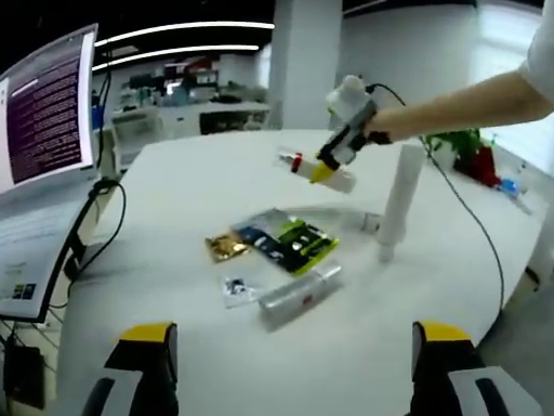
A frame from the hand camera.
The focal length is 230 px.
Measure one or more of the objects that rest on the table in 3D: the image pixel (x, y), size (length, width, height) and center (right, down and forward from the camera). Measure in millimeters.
- white cylindrical tube: [284, 303], [116, 31, 30], [34, 106, 267] mm

